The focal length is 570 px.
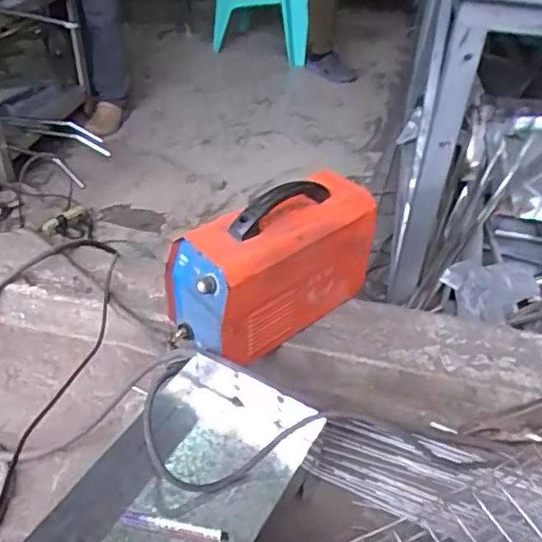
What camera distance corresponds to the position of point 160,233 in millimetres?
1820

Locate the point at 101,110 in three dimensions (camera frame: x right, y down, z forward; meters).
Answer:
(-0.697, -0.660, 2.327)

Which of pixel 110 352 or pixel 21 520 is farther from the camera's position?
pixel 110 352

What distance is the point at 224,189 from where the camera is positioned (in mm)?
2027

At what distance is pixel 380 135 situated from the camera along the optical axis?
2.412 m

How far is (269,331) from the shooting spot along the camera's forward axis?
88.4 cm

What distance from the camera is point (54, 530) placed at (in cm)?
69.7

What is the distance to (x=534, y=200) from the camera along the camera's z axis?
160.4 centimetres

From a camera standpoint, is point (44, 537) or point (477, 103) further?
point (477, 103)

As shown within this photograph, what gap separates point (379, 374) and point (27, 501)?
571 mm

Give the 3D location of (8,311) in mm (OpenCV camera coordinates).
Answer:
(-489, 76, 1057)

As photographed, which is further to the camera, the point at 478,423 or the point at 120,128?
the point at 120,128

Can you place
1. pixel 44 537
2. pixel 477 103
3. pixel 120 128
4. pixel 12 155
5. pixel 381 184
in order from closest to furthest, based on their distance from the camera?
pixel 44 537 < pixel 477 103 < pixel 12 155 < pixel 381 184 < pixel 120 128

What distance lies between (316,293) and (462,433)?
1.064 ft

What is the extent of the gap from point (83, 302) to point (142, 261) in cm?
13.8

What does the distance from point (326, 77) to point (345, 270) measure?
2055mm

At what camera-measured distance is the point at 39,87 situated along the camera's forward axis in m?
2.036

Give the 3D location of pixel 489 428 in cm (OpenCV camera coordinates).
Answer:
(34.8, 25.0, 90.7)

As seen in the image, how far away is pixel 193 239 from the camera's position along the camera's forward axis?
0.826 m

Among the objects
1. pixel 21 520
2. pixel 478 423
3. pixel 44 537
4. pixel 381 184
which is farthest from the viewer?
pixel 381 184

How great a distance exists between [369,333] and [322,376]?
10.8 centimetres

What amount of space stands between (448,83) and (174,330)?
0.633 metres

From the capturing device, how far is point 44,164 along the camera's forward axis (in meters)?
1.886
